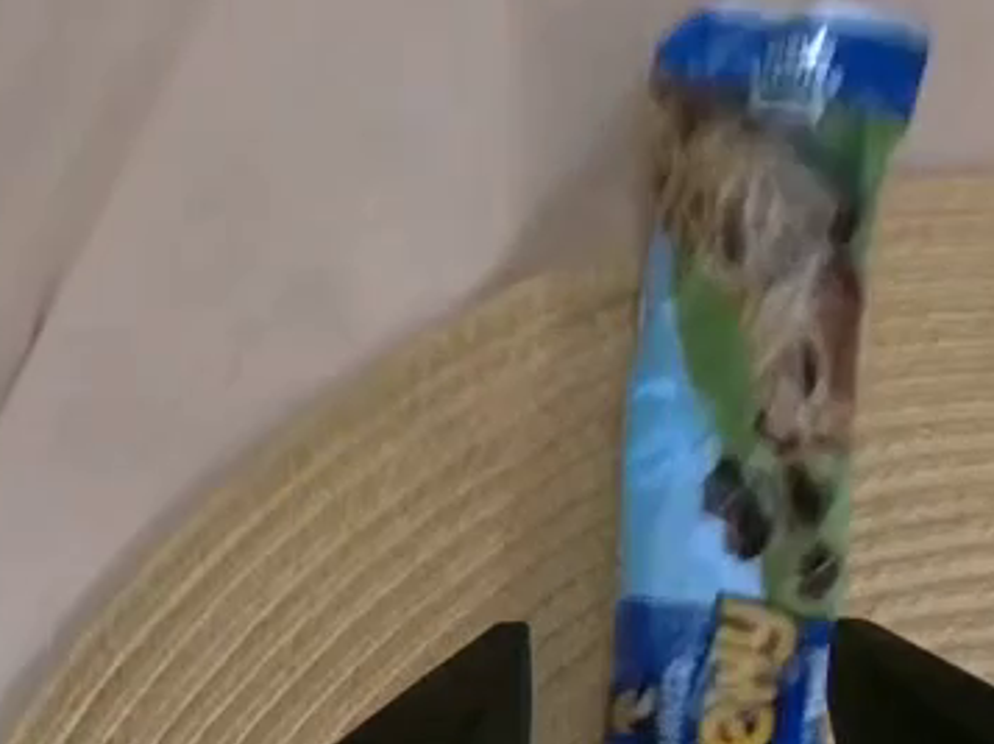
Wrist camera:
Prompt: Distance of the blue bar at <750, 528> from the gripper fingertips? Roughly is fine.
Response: Approximately 1in

